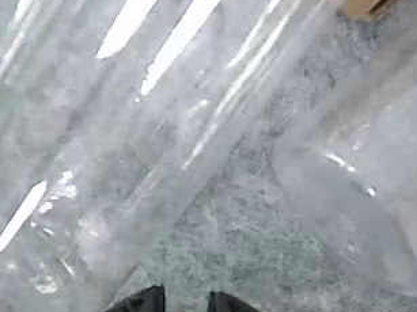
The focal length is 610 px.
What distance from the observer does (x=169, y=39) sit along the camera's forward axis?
0.476 ft

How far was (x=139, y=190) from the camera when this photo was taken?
0.14 metres

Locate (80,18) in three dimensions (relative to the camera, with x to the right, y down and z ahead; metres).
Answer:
(-0.029, -0.031, 0.144)

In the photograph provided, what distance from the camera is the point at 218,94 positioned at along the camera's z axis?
144 millimetres

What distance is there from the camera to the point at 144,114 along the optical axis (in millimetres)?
142

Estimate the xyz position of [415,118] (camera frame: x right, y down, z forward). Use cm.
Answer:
(5.0, -0.9, 14.7)

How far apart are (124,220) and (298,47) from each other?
58 millimetres

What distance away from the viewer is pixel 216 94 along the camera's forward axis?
144mm

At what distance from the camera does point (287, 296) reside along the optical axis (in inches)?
5.45

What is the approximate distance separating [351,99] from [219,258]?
0.161 feet

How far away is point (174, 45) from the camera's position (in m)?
0.14

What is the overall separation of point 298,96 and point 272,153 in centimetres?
1.5

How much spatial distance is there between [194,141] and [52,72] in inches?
1.39

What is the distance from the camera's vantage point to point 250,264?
139 mm

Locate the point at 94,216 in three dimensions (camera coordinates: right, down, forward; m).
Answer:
(-0.025, 0.014, 0.137)

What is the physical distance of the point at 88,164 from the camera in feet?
0.46

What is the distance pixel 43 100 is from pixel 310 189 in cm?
6.4

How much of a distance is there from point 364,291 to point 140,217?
0.06m
